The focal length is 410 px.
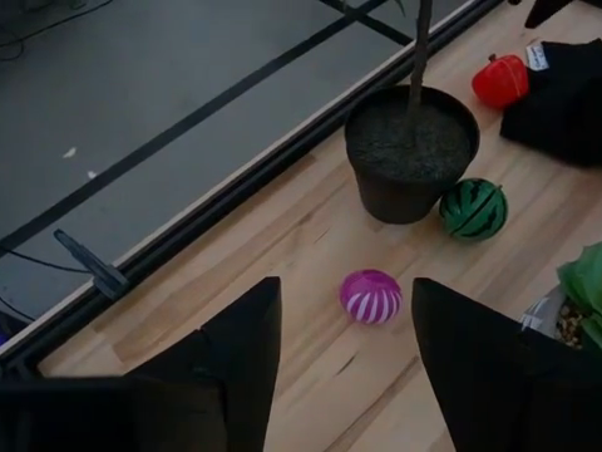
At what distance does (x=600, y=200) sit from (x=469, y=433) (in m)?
0.457

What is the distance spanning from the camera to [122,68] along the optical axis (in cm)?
201.2

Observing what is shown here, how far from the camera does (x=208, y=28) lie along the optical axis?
216.5cm

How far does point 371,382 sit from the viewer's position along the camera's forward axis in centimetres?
35.0

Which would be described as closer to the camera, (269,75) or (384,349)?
(384,349)

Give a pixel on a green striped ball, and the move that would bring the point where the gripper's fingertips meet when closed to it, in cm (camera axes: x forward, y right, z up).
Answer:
(474,209), offset (25.9, 14.6, 3.6)

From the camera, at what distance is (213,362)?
0.064 m

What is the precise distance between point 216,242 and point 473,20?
0.510 m

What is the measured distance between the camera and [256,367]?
78 millimetres

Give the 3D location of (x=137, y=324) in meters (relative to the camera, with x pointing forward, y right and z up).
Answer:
(0.394, -0.158, -0.095)

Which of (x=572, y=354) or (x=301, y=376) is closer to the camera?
(x=572, y=354)

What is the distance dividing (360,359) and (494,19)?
0.553 metres

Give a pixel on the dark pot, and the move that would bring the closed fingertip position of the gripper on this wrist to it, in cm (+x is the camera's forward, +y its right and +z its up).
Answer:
(411, 158), offset (25.8, 8.8, 8.1)

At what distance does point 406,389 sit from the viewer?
1.130 ft

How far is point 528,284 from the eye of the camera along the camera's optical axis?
0.382m

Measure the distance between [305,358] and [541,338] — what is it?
1.037ft

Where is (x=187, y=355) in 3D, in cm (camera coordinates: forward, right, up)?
(6.6, -1.8, -2.1)

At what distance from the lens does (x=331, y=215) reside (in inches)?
17.28

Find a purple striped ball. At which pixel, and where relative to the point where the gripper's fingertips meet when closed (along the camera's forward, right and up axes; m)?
(371,298), offset (0.233, 0.047, -0.041)

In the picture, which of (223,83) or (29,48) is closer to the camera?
(223,83)
